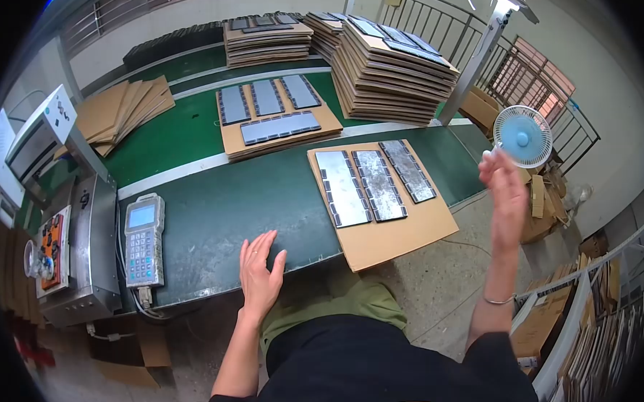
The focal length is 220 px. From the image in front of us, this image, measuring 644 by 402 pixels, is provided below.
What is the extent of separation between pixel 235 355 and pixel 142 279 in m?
0.231

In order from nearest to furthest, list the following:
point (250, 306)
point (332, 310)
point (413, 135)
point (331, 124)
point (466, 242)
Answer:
point (250, 306)
point (332, 310)
point (331, 124)
point (413, 135)
point (466, 242)

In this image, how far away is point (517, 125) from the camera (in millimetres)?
467

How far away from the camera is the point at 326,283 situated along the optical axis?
0.567 meters

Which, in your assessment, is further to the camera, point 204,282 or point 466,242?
point 466,242

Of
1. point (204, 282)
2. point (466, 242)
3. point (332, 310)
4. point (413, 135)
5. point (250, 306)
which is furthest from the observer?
point (466, 242)

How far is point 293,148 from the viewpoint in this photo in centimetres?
54.3

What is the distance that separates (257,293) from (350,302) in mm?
256

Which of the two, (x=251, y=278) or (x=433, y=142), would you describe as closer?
(x=251, y=278)

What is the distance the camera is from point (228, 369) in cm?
28.7

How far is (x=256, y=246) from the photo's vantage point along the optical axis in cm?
39.0

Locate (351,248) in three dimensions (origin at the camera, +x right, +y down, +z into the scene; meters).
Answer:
(0.057, 0.095, 0.435)

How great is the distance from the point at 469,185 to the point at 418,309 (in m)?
0.808

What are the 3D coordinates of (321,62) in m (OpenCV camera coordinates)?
(-0.006, -0.592, 0.826)

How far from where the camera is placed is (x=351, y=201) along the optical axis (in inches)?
18.93

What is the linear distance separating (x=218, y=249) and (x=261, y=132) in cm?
29.3

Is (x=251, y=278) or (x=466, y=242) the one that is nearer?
(x=251, y=278)

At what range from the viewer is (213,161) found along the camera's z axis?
0.494 m

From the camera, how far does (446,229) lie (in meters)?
0.484

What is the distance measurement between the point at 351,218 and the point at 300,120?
0.954ft

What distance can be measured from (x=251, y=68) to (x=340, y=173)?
0.620 meters

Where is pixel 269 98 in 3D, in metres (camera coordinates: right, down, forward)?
(-0.154, -0.302, 0.596)

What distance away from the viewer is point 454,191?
22.99 inches
